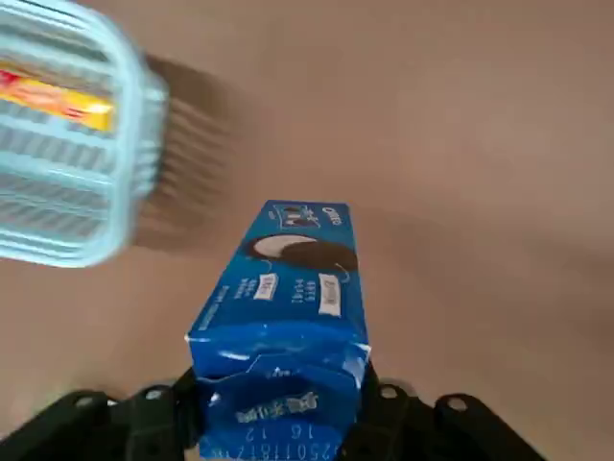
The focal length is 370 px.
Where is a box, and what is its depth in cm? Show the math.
Position in the image: (280, 350)
Endpoints: (192, 329), (366, 332)
Size in the image = √((366 − 192)² + (332 − 329)²) = 174 px
Actual size ≈ 5.0 cm
Depth = focal length × actual size ÷ size in the image = 370 × 5.0 ÷ 174 = 10.6 cm
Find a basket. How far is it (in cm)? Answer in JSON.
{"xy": [75, 181], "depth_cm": 49.9}
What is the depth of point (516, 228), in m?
0.569
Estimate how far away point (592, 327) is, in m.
0.638
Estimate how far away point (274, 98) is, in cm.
48.8
